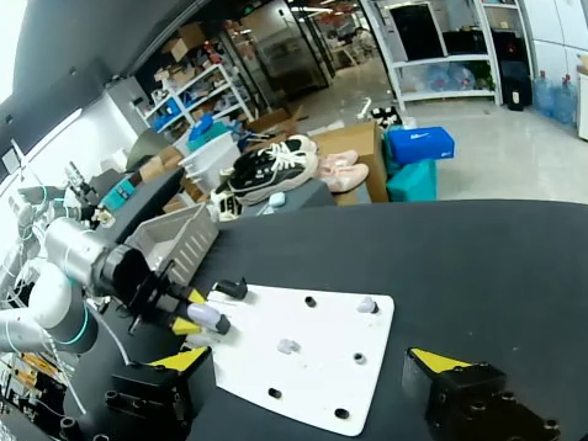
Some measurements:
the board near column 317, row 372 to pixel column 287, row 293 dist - 0.12 m.
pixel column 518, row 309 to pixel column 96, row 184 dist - 5.11 m.
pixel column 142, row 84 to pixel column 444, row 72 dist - 5.48 m.
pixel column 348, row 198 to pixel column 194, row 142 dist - 2.23 m.
